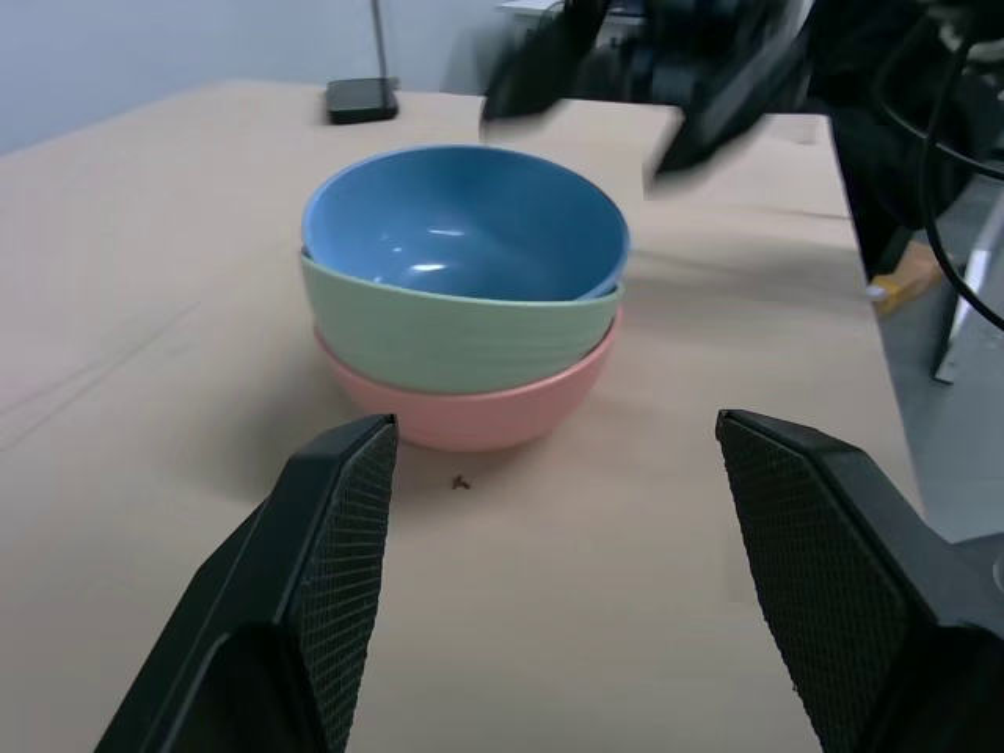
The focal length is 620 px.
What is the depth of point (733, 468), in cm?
9.8
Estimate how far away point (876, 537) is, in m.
0.062
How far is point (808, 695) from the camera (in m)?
0.074
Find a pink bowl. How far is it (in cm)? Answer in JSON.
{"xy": [469, 411], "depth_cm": 22.6}
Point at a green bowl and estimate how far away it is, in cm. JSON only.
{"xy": [457, 334], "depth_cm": 20.7}
